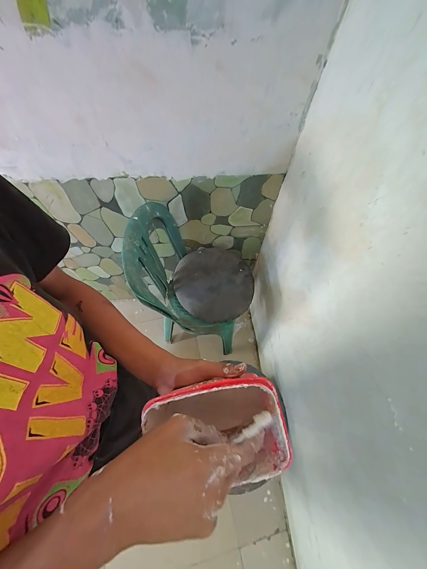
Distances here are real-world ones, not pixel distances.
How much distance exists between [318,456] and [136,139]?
121.9cm

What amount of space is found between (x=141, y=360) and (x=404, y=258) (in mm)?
474

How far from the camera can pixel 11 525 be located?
0.20m

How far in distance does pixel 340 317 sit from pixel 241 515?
116.6 cm

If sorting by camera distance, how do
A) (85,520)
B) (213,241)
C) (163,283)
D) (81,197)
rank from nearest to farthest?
(85,520)
(81,197)
(163,283)
(213,241)

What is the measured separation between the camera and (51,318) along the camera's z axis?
0.789 ft

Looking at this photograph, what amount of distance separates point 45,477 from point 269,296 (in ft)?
3.43

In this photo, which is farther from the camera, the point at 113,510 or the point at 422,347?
the point at 422,347

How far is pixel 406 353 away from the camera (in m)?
0.41

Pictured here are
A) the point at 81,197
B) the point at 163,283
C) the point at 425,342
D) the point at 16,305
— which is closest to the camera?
the point at 16,305

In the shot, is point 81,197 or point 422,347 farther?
point 81,197

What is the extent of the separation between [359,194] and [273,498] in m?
1.42

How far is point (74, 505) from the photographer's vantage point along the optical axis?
0.569 feet

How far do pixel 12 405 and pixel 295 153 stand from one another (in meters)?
0.93

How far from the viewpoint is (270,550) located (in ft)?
3.23

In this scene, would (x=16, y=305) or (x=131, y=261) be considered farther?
(x=131, y=261)

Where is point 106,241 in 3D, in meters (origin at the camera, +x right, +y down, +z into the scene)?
(-0.525, -0.209, 1.049)

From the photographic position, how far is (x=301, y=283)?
751 mm

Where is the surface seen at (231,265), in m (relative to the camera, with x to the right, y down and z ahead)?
(0.089, -0.092, 1.057)

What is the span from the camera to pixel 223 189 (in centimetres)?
86.0

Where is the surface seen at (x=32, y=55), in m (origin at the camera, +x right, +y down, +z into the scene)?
(-0.407, -0.514, 0.481)

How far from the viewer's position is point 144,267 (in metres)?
0.82

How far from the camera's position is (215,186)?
849 mm
